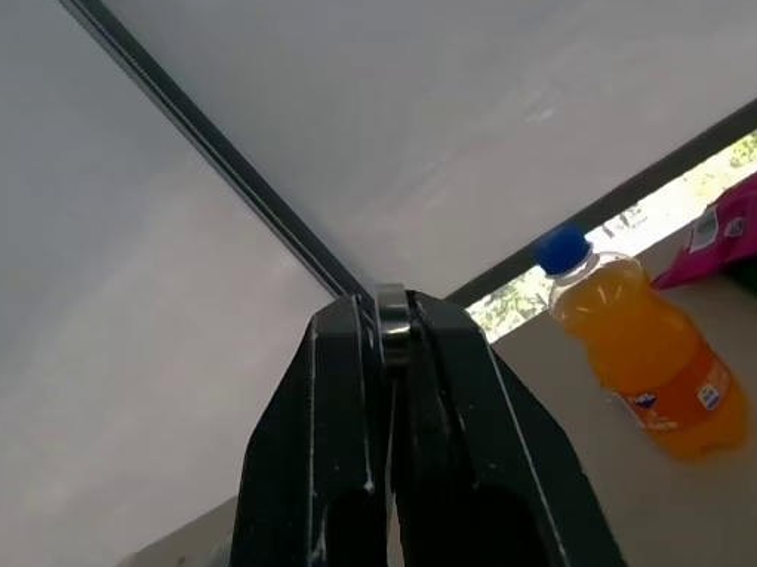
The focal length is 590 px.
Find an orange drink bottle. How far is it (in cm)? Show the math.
Location: (645, 363)
Edges: (544, 241), (733, 447)
Span in pixels = √((733 − 544)² + (447 − 241)²) = 280 px
Physical span ≈ 15.6 cm
Depth = focal length × physical span / span in pixels = 590 × 15.6 / 280 = 32.9 cm
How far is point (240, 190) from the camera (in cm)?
80.3
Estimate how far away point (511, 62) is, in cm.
63.7
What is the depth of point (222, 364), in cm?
90.6
